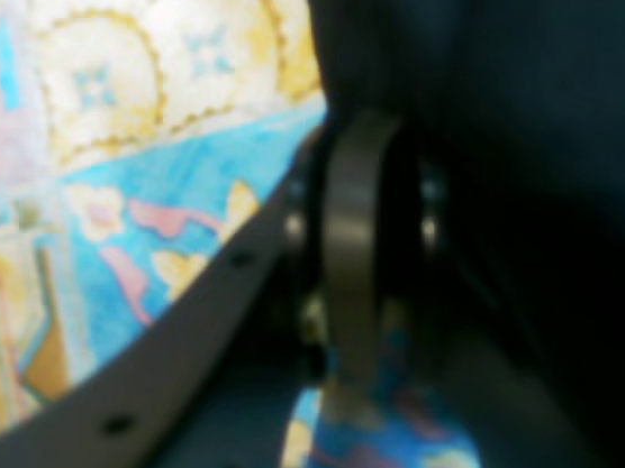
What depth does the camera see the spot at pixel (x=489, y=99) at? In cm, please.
10.7 centimetres.
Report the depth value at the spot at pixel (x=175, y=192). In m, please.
0.131 metres.
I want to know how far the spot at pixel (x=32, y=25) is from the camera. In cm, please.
13.5 centimetres.
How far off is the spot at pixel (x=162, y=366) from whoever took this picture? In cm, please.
6.9 centimetres.
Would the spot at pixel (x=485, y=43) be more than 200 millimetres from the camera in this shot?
No.
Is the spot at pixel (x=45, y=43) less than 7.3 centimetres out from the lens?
No.
